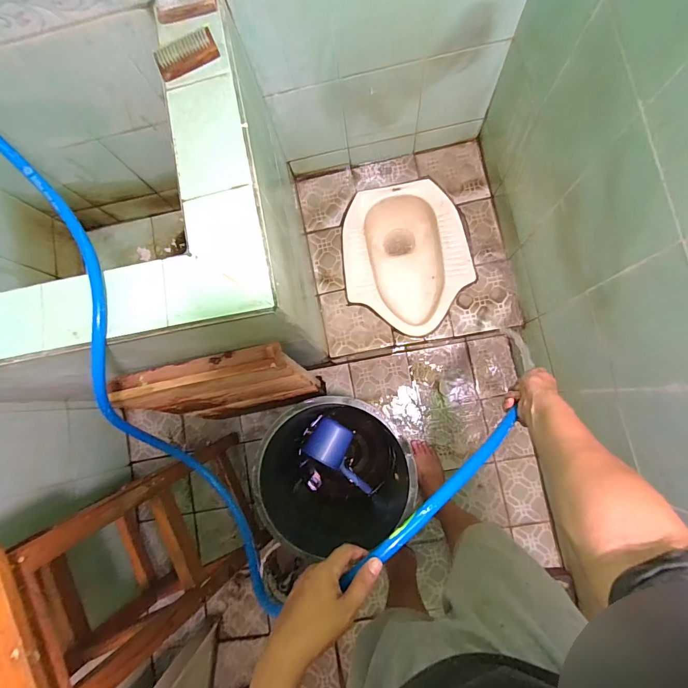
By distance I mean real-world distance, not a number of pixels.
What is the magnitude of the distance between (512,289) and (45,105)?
1293 mm

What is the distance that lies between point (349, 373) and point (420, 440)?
12.76 inches

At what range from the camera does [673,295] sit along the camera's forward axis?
22.29 inches

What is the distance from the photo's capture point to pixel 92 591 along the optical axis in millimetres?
1123

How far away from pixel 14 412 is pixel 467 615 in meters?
1.15

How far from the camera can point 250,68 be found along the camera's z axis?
836 mm

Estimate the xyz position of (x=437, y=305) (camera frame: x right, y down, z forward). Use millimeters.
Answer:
(289, -119, 1177)

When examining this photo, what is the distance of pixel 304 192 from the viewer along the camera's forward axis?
4.181 feet

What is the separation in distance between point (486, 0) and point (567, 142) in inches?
14.24

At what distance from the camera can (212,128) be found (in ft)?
2.04

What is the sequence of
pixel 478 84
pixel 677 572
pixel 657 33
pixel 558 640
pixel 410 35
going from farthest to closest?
pixel 478 84 → pixel 410 35 → pixel 657 33 → pixel 558 640 → pixel 677 572

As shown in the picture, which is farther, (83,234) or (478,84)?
(478,84)

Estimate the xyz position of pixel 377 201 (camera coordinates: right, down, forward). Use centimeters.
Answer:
(10.7, -45.8, 122.4)

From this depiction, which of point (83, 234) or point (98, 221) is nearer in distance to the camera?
point (83, 234)

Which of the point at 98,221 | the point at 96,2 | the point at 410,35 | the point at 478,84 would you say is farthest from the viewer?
the point at 98,221

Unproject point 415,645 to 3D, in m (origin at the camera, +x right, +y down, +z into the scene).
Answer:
(0.110, 0.467, 0.590)

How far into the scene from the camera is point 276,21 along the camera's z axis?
774mm

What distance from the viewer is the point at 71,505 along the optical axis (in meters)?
1.13

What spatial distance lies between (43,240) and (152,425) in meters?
0.69

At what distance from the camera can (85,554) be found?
118.3 cm

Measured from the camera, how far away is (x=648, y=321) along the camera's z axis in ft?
2.06

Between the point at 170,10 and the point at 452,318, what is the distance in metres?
0.94

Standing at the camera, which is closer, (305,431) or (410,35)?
(410,35)
